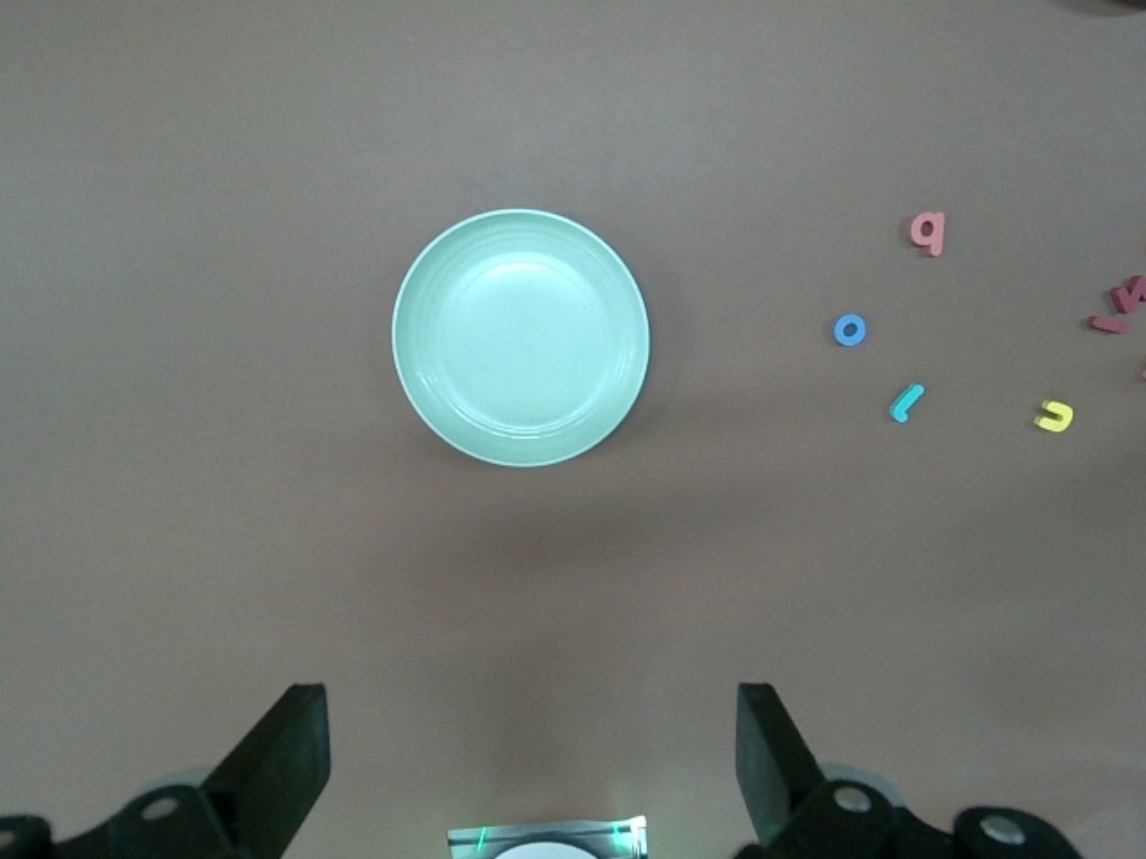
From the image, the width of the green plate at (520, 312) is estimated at 0.196 metres.
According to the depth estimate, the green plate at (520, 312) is 0.546 metres from the camera.
